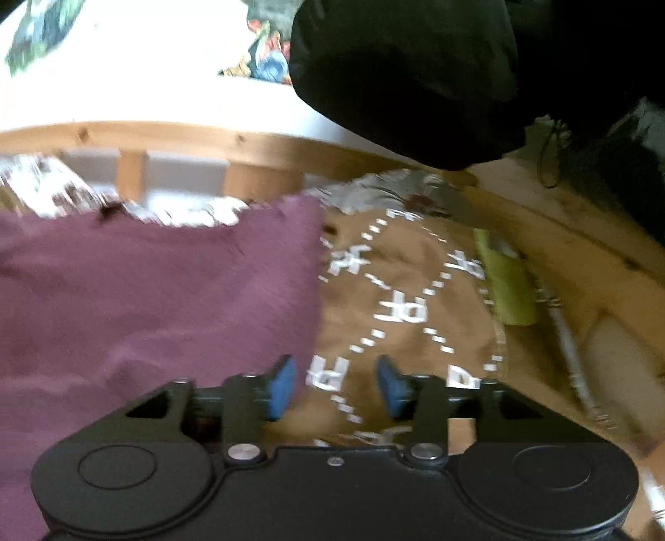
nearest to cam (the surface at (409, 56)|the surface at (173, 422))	The surface at (173, 422)
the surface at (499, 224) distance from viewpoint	36 centimeters
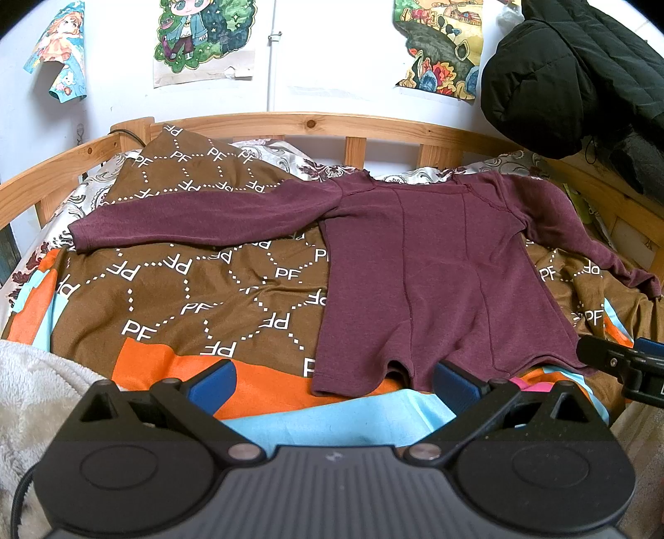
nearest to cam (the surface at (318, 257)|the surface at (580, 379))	The surface at (580, 379)
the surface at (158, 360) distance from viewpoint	24 centimeters
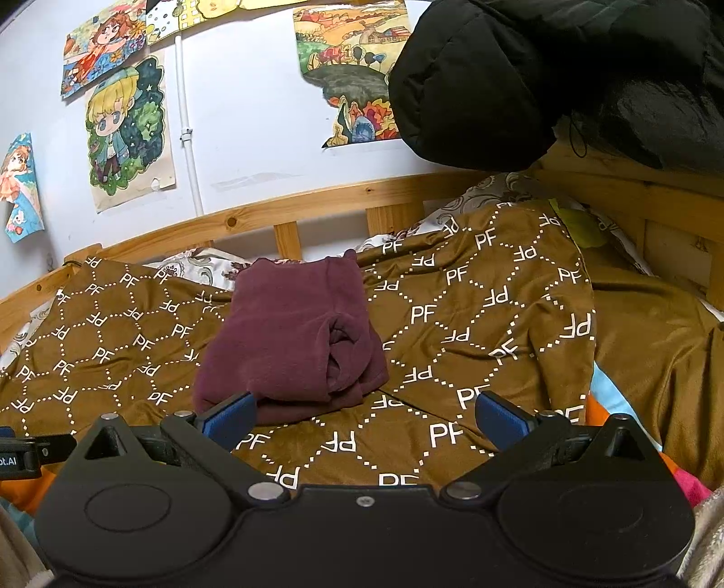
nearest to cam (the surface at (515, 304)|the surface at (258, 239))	The surface at (515, 304)
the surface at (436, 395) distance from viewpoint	31 centimeters
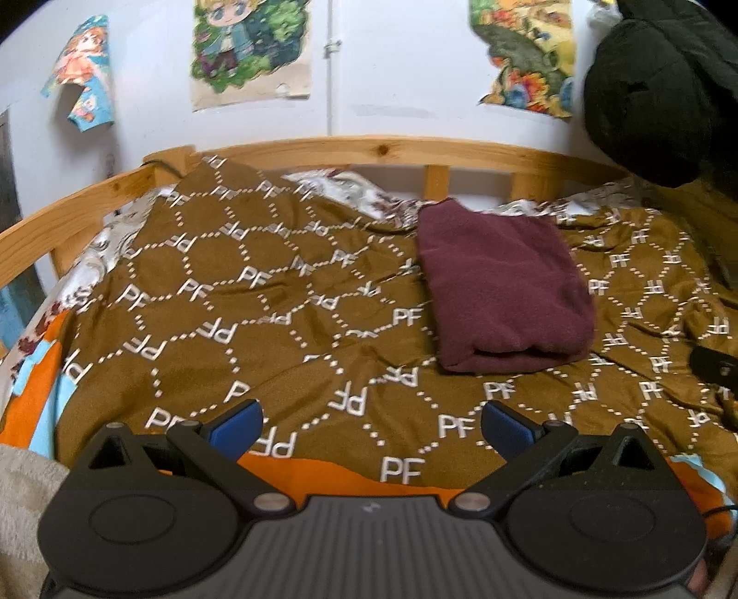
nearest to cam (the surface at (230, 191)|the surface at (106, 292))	The surface at (106, 292)
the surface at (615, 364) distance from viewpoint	33 centimeters
